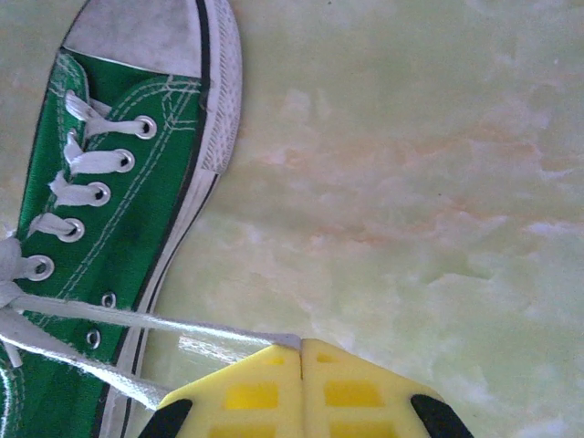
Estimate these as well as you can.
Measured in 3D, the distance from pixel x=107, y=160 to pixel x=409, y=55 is 14 centimetres.
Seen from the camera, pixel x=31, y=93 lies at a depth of 20 centimetres.
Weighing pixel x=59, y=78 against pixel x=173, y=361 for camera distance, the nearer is pixel x=59, y=78.
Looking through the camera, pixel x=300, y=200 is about 17 centimetres away.
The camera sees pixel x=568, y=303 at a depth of 15 centimetres.
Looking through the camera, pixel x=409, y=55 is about 16 centimetres away.
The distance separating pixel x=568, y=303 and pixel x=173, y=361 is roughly 19 centimetres.
